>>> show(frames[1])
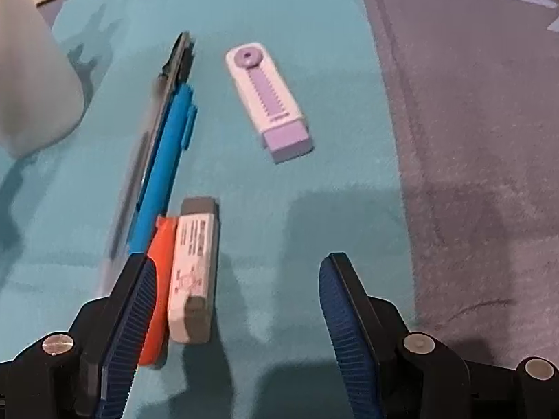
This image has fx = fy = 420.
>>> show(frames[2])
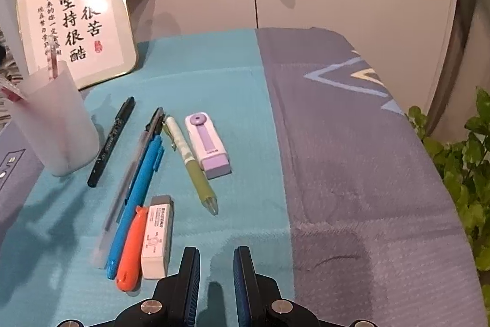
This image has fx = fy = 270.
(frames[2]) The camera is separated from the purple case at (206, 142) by 227 millimetres.
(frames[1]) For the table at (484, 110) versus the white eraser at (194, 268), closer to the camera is the white eraser.
